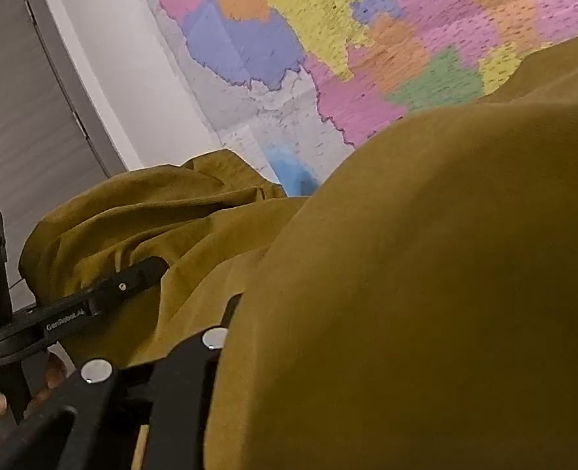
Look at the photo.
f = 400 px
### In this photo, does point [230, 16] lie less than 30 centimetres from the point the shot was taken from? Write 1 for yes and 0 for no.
0

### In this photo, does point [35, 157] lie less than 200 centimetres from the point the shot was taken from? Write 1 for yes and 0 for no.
1

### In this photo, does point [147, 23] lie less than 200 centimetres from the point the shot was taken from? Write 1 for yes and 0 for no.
1

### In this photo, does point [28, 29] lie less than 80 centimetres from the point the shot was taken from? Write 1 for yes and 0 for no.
0

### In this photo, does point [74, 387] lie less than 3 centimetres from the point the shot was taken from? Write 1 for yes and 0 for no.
0

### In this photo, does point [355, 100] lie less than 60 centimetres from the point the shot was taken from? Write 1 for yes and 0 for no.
1

